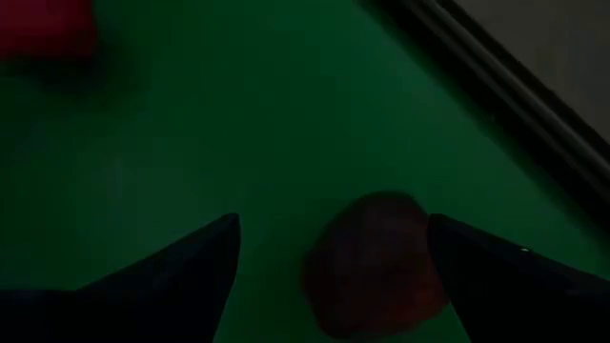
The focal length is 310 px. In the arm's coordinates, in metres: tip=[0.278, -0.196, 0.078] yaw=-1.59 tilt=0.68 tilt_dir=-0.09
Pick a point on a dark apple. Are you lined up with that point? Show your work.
Dark apple: at (376, 262)
Spot straight below the gripper: (323, 240)
Error right in the image ~ 0.022 m
Error up in the image ~ -0.012 m
Image right, in the arm's axes = (cos(yaw), sin(yaw)) = (cos(-1.59), sin(-1.59)) = (-0.019, -1.000)
Image up, in the arm's axes = (-sin(yaw), cos(yaw)) = (1.000, -0.019)
Move = error right * image right + error up * image up = 0.022 * (-0.019, -1.000) + (-0.012) * (1.000, -0.019) = (-0.012, -0.022) m
Target = tip + move = (0.278, -0.196) + (-0.012, -0.022) = (0.266, -0.218) m
Length of the move = sqrt((-0.012)**2 + (-0.022)**2) = 0.025 m
Lined up (within 0.02 m)? 0.025 >= 0.02, so no
